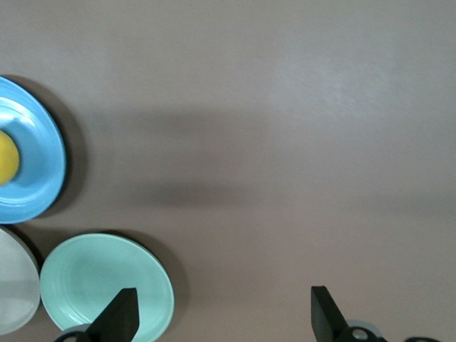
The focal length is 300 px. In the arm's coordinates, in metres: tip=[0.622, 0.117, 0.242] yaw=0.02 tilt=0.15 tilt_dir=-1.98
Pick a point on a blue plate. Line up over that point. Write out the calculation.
Blue plate: at (36, 185)
Going straight down, the gripper lands at: (246, 183)
Gap right in the picture ~ -0.287 m
Gap up in the picture ~ -0.001 m
Picture right, in the arm's axes = (cos(yaw), sin(yaw)) = (cos(0.02), sin(0.02)) = (1.000, 0.020)
Picture up, in the arm's axes = (-sin(yaw), cos(yaw)) = (-0.020, 1.000)
Move = gap right * picture right + gap up * picture up = -0.287 * (1.000, 0.020) + (-0.001) * (-0.020, 1.000) = (-0.287, -0.007) m
Goal = tip + move = (0.622, 0.117) + (-0.287, -0.007) = (0.335, 0.110) m
Distance to move = sqrt((-0.287)**2 + (-0.007)**2) = 0.287 m
Lined up before the move (within 0.02 m)? 0.287 >= 0.02, so no
